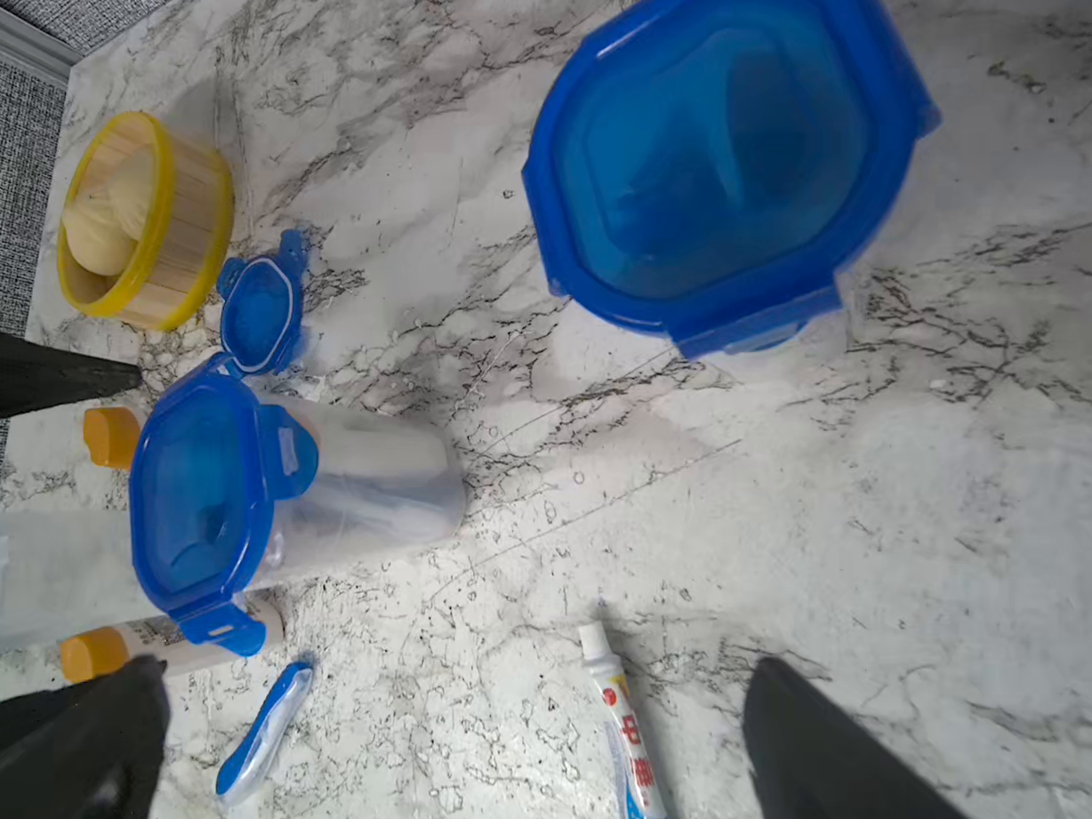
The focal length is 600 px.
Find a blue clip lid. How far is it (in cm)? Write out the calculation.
Location: (263, 282)
Opposite edges: (261, 255), (261, 372)
Size in pixels = 372 − 255 = 117 px
Actual size ≈ 8.4 cm
Depth = focal length × actual size ÷ size in pixels = 600 × 8.4 ÷ 117 = 43.1 cm
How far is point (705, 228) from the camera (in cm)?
14.5
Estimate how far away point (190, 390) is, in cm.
23.7
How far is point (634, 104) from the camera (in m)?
0.162
